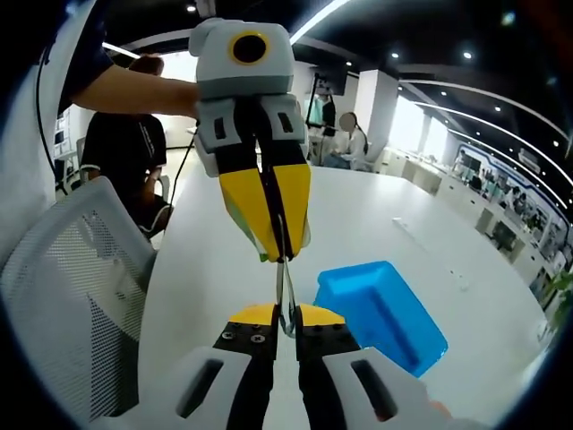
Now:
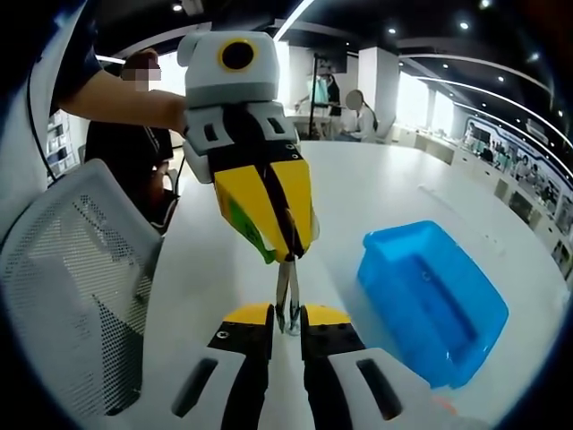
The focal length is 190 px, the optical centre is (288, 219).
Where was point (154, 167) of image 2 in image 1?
[147, 171]
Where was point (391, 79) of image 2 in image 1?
[388, 102]
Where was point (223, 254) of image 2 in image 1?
[207, 274]
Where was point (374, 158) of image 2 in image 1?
[356, 187]
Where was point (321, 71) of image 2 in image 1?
[320, 91]
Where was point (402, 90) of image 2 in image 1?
[398, 114]
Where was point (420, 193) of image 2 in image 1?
[392, 227]
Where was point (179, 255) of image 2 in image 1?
[170, 270]
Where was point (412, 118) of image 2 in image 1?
[404, 143]
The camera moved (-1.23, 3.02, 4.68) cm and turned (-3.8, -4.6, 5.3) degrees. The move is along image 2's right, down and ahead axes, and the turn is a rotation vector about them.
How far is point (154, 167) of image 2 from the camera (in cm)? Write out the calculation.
Match in image 1: (147, 171)
Lens distortion: too large to triangulate
Depth by eye ≈ 74.8 cm
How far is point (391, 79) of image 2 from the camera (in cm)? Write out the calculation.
Match in image 1: (388, 102)
Lens distortion: too large to triangulate
Depth by eye ≈ 276.5 cm
